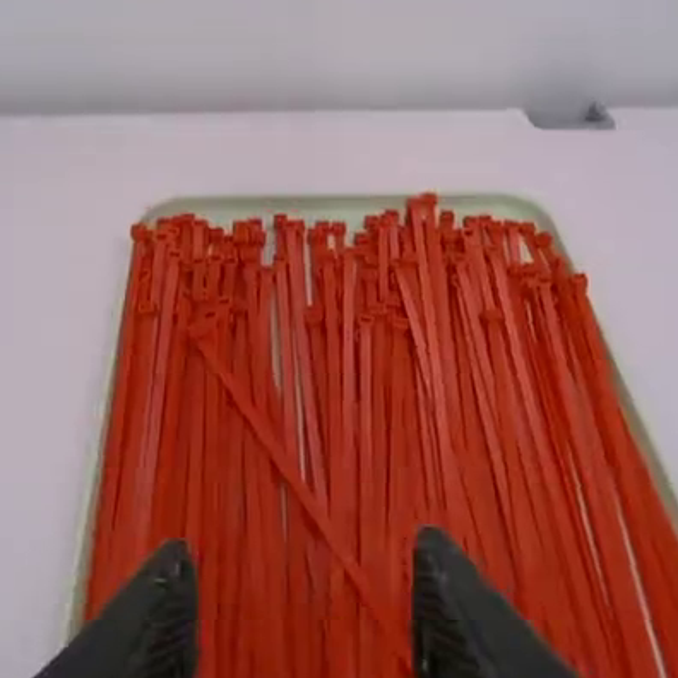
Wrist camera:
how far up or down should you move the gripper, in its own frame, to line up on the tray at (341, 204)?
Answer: down: 5.0 cm
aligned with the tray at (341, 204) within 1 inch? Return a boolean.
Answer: false
